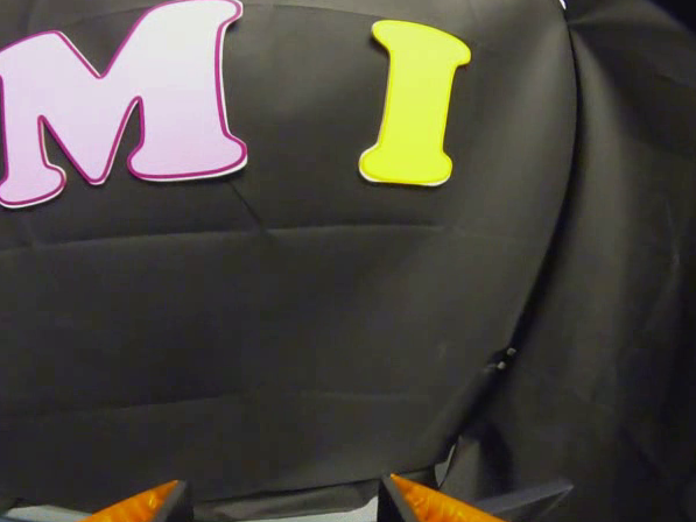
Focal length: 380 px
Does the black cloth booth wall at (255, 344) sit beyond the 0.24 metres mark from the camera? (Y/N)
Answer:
Y
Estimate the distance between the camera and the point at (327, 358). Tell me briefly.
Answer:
0.633 metres.
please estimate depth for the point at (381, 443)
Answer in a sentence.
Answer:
The point at (381, 443) sits about 0.800 metres away.
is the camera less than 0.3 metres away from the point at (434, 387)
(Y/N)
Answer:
N
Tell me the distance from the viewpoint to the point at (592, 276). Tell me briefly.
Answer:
Around 0.598 metres.
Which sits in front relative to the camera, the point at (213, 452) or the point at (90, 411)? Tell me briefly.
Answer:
The point at (90, 411), by the look of it.
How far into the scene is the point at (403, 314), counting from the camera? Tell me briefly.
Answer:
Looks like 0.644 metres.
